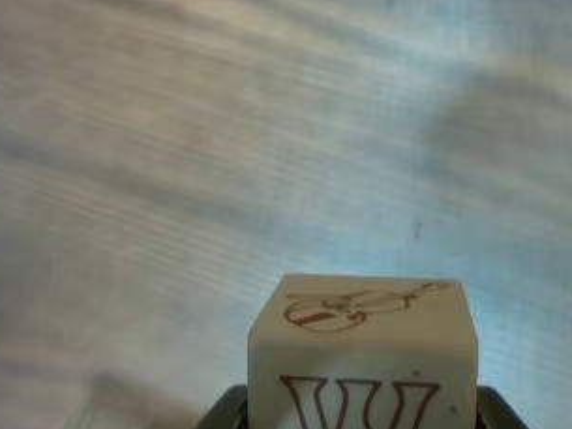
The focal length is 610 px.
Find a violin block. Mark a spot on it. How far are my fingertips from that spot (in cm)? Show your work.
Where the fingertips would meet: pixel (357, 421), depth ~ 9.5 cm
Violin block: pixel (361, 347), depth ~ 8.1 cm
Ahead = object depth - fingertip depth = 8.1 - 9.5 = -1.4 cm
Right of the fingertips ~ 0.1 cm
Down from the fingertips ~ -1.5 cm
Total distance = sqrt(ahead**2 + right**2 + down**2) = sqrt((-1.4)**2 + 0.1**2 + (-1.5)**2) = 2.1 cm
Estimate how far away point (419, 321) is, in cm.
8.8
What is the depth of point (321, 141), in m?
0.190
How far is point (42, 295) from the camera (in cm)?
24.4
